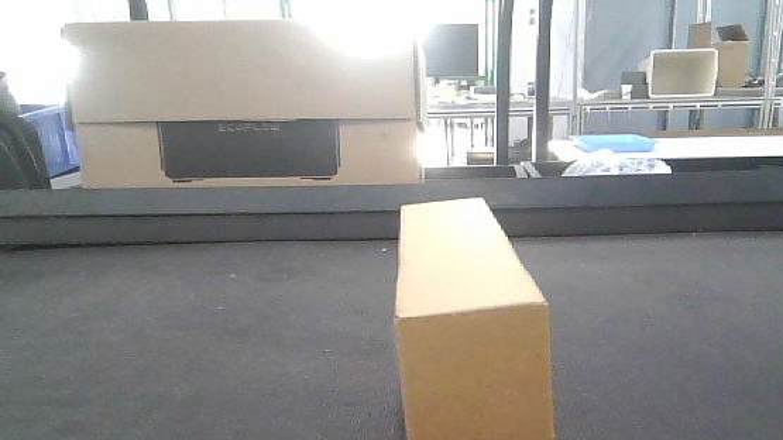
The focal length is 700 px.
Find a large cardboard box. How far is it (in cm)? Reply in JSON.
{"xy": [241, 107], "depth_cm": 93.9}
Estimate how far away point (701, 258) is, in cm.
84.4
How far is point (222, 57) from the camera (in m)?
0.921
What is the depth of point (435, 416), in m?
0.223
